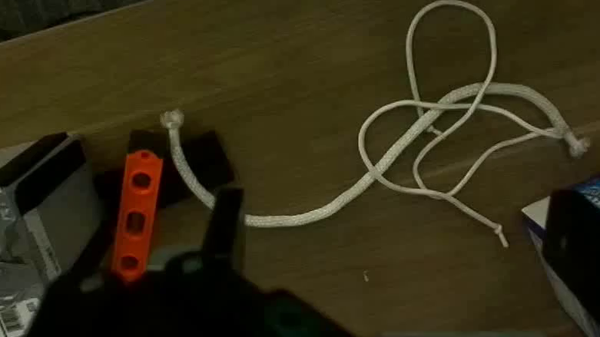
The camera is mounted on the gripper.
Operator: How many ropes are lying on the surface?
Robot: There are two ropes.
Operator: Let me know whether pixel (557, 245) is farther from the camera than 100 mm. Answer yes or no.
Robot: yes
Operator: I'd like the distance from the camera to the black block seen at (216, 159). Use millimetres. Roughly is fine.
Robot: 674 mm
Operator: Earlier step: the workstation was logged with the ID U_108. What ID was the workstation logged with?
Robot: U_108
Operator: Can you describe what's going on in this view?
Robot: A dark gripper reaches in from the bottom over a dimly lit brown wooden surface. Two pale ropes, one thick and one thin, lie loosely across it, with the thin one looping over the thick one. A bright orange tool with round holes is on the left, and box-like items sit near both sides.
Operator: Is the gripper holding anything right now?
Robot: It doesn't appear to be holding anything.
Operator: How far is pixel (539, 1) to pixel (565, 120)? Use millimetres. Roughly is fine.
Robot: 151 mm
